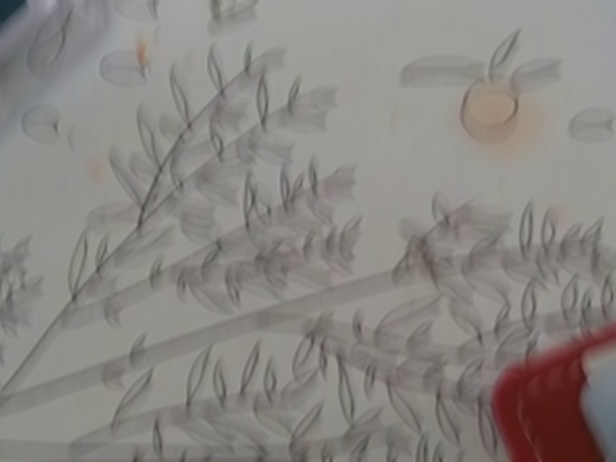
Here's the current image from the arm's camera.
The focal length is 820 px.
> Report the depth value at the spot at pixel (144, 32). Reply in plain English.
Approximately 5.3 in.
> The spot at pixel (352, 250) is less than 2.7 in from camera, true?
No.
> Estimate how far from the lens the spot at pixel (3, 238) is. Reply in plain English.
Depth: 5.1 in.
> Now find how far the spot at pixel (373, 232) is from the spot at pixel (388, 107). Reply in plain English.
It's about 0.8 in.
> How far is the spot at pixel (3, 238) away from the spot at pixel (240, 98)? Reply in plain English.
1.7 in or so.
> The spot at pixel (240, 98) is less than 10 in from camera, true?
Yes.
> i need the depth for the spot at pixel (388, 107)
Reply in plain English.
The spot at pixel (388, 107) sits about 4.9 in away.
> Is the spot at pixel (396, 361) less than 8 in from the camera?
Yes.
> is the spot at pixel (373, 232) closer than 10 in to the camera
Yes.
